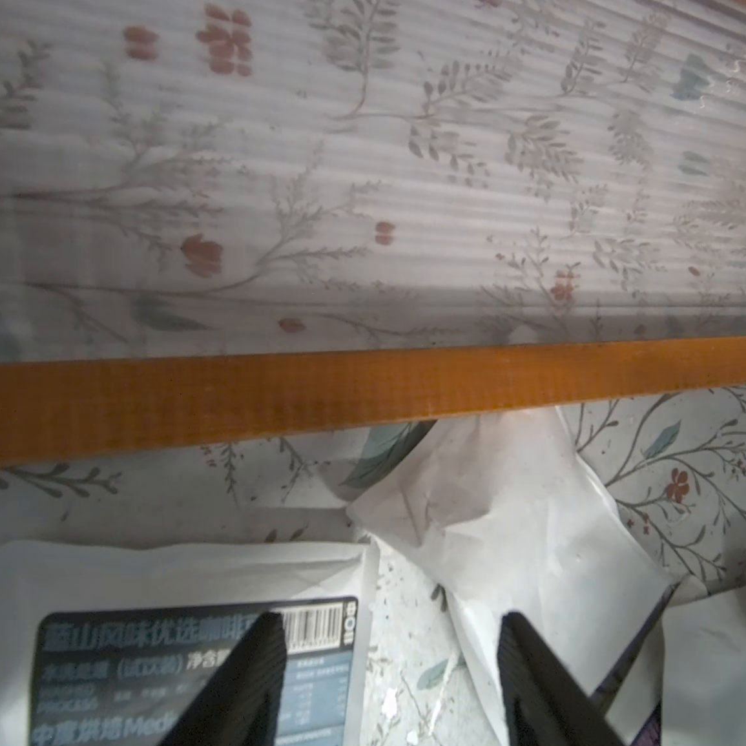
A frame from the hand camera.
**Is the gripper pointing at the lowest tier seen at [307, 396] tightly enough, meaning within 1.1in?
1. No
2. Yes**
1. No

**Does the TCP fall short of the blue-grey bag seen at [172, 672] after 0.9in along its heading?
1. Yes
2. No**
2. No

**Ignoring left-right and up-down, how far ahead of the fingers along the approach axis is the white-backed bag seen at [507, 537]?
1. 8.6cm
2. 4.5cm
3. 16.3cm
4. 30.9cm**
2. 4.5cm

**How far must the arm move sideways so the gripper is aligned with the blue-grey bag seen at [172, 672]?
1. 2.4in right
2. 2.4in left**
2. 2.4in left

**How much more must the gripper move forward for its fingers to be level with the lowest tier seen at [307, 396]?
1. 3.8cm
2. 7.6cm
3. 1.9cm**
1. 3.8cm

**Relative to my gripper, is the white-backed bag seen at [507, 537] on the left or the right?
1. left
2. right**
2. right

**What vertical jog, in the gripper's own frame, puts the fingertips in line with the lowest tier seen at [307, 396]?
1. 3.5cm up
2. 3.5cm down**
1. 3.5cm up

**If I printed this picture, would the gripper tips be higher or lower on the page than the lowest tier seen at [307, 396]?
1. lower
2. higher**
1. lower

